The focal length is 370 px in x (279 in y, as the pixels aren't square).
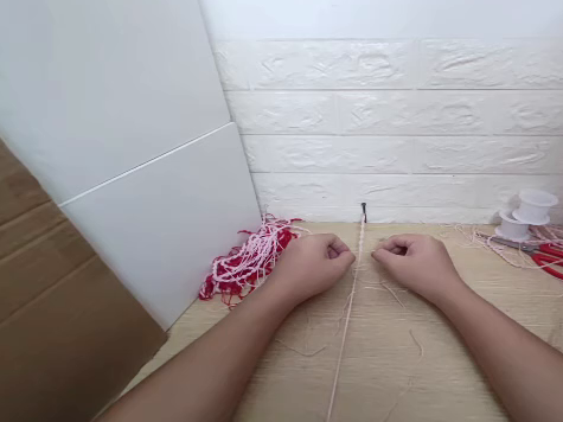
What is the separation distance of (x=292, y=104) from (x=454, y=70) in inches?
7.99

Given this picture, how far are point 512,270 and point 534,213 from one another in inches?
4.35

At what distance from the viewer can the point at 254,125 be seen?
1.645 feet

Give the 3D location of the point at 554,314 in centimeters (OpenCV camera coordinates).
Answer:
(29.8, 15.4, 36.5)

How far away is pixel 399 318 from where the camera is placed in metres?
0.405

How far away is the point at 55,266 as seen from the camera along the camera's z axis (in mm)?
317

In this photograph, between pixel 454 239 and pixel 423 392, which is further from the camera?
pixel 454 239

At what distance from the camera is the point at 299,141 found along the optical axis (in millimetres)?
508

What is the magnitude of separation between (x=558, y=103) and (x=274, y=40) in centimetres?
34.7

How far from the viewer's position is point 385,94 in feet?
1.380

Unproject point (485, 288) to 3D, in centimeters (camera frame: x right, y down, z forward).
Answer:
(24.5, 12.7, 42.1)

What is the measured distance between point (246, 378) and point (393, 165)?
352 millimetres

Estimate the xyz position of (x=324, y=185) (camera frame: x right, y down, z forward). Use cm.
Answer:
(6.6, -5.0, 55.2)

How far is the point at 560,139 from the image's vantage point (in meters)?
0.402

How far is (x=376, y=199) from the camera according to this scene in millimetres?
546

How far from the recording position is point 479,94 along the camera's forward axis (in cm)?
38.6

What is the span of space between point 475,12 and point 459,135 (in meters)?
0.181

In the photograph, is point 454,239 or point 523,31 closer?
point 523,31

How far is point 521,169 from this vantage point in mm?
446

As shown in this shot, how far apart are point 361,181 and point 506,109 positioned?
9.10 inches
